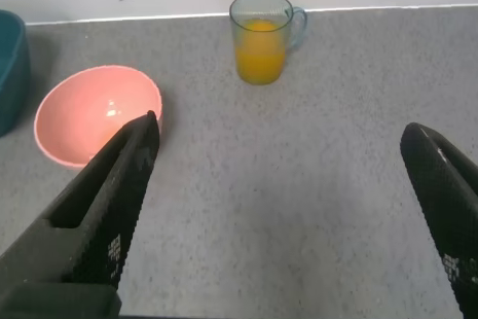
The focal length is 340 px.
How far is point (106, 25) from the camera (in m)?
0.587
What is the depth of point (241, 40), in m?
0.442
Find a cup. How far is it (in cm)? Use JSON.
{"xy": [264, 15], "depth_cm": 46.9}
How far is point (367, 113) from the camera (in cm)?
48.4
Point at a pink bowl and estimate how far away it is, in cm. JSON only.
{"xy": [106, 95], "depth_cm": 45.1}
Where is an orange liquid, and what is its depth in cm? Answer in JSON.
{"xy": [261, 43], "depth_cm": 43.7}
